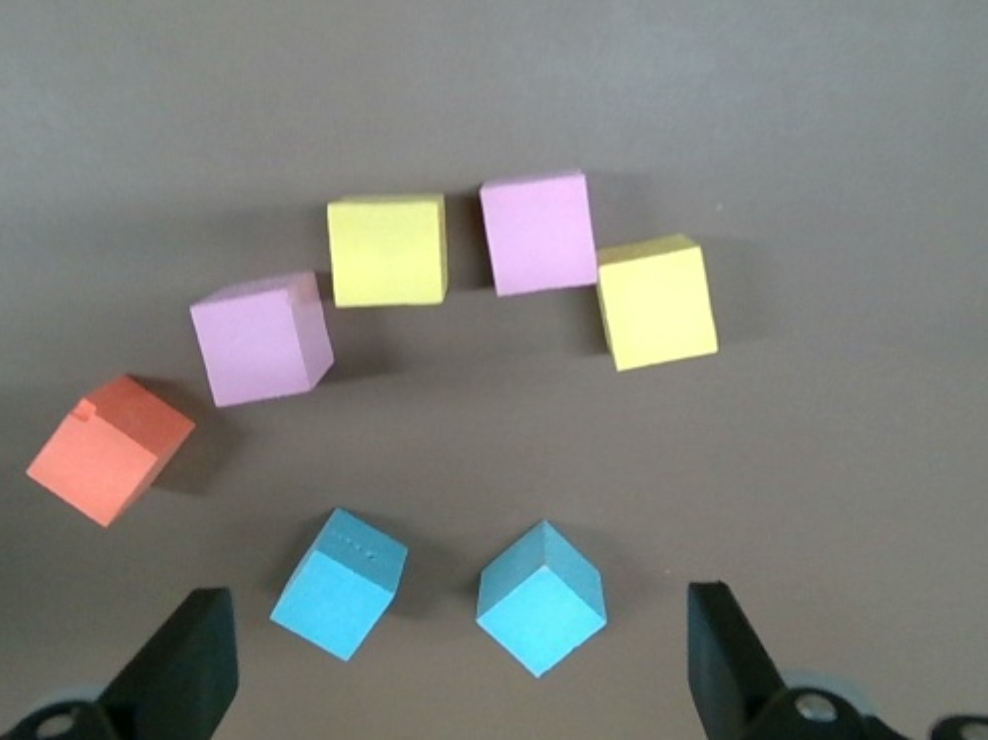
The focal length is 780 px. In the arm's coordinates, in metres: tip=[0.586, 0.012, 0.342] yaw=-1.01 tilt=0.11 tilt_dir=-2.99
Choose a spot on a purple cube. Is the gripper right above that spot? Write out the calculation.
Purple cube: at (262, 330)
Where the gripper would land: (514, 290)
Gap right in the picture ≈ -0.146 m
Gap up in the picture ≈ -0.011 m
Picture right, in the arm's axes = (cos(yaw), sin(yaw)) = (cos(-1.01), sin(-1.01)) = (0.532, -0.847)
Picture up, in the arm's axes = (-sin(yaw), cos(yaw)) = (0.847, 0.532)
Move = gap right × picture right + gap up × picture up = -0.146 × (0.532, -0.847) + (-0.011) × (0.847, 0.532) = (-0.087, 0.118) m
New position = tip + move = (0.586, 0.012) + (-0.087, 0.118) = (0.499, 0.130) m
Length of the move = √((-0.087)² + 0.118²) = 0.147 m
Lined up (within 0.02 m)? 0.147 ≥ 0.02, so no
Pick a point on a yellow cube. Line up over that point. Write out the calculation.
Yellow cube: at (653, 282)
Where the gripper would land: (514, 290)
Gap right in the picture ≈ 0.081 m
Gap up in the picture ≈ 0.016 m
Picture right, in the arm's axes = (cos(yaw), sin(yaw)) = (cos(-1.01), sin(-1.01)) = (0.532, -0.847)
Picture up, in the arm's axes = (-sin(yaw), cos(yaw)) = (0.847, 0.532)
Move = gap right × picture right + gap up × picture up = 0.081 × (0.532, -0.847) + 0.016 × (0.847, 0.532) = (0.057, -0.060) m
New position = tip + move = (0.586, 0.012) + (0.057, -0.060) = (0.643, -0.048) m
Length of the move = √(0.057² + (-0.060)²) = 0.083 m
Lined up already (within 0.02 m)? 0.083 ≥ 0.02, so no
